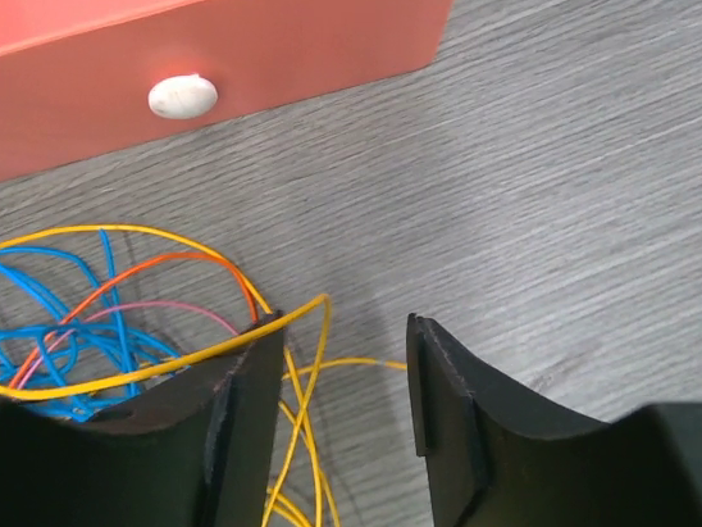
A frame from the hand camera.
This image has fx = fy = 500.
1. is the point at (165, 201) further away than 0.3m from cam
No
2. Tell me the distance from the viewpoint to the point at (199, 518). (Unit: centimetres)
7.3cm
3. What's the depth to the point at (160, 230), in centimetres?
19.2cm
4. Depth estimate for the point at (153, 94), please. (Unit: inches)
6.2in
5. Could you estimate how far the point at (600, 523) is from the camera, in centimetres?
4.5cm
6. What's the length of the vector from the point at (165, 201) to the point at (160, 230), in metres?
0.012m
